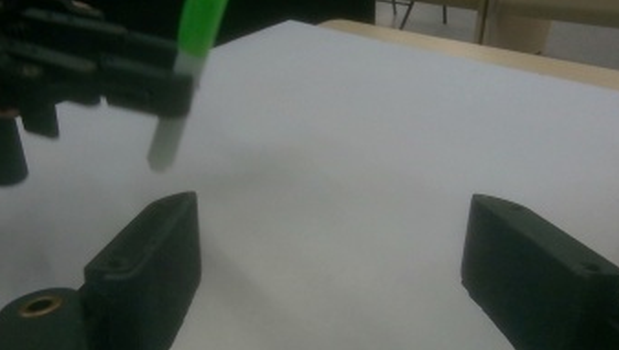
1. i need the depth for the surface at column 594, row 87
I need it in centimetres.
About 36.7 cm
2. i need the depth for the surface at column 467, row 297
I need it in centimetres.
About 20.5 cm
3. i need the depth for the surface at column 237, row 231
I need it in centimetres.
About 26.3 cm
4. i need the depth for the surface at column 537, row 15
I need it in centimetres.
About 150.3 cm
